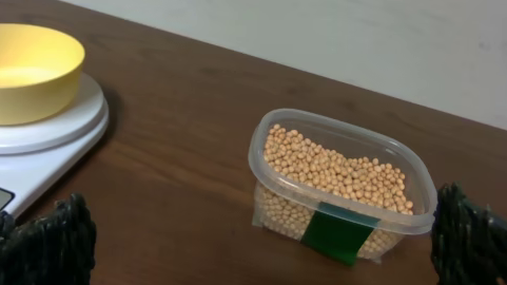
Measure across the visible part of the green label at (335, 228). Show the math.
Real span ≈ 4.6 cm
Opposite edges: (312, 218), (363, 242)
Span in pixels = √((363 - 312)² + (242 - 218)²) = 56 px
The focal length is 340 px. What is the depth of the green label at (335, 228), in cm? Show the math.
Distance from the camera = focal length · real span / span in pixels = 340 · 4.6 / 56 = 27.9 cm
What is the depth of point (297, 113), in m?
0.340
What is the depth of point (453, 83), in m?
0.581
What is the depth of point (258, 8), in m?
0.571
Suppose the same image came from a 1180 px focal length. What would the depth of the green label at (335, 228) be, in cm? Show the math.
Distance from the camera = focal length · real span / span in pixels = 1180 · 4.6 / 56 = 96.9 cm
